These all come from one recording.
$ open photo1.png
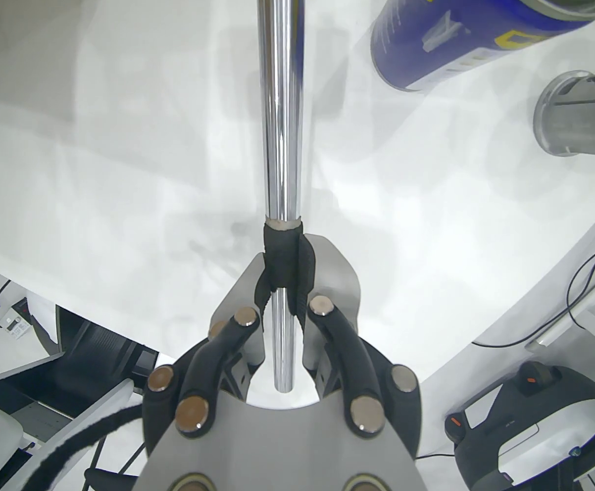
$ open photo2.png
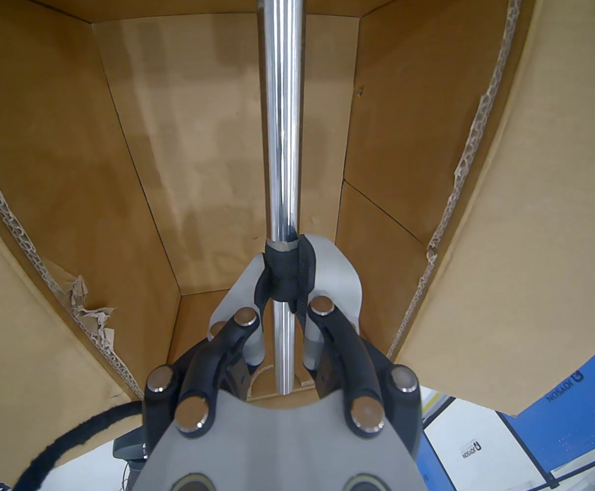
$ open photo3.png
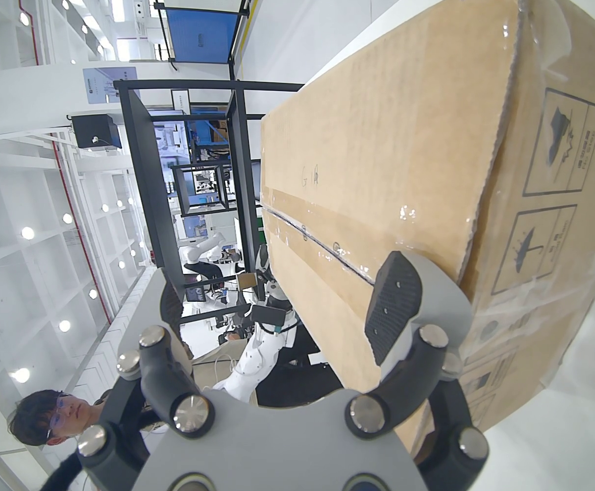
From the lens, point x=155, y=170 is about 87.0 centimeters away.
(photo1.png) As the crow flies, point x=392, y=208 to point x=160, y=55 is 16.6 centimeters.
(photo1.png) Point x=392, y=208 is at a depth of 15.3 centimeters.
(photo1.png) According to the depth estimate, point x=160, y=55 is 12.5 centimeters from the camera.
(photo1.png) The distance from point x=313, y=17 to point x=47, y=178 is 21.2 centimeters.
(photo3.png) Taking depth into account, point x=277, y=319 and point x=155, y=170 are 80.2 centimeters apart.
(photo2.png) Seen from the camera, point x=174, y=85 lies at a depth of 19.7 centimeters.
